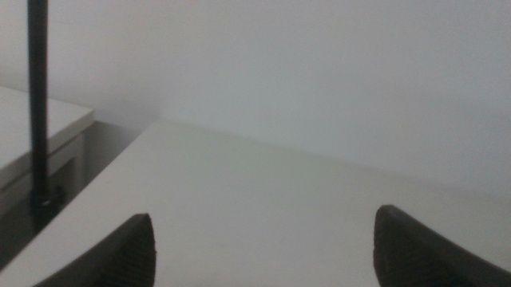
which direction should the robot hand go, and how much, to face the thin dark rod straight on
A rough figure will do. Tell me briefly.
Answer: That's 10 inches to the left and 1 inch up.
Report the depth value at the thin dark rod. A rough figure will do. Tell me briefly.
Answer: 16 inches, roughly.
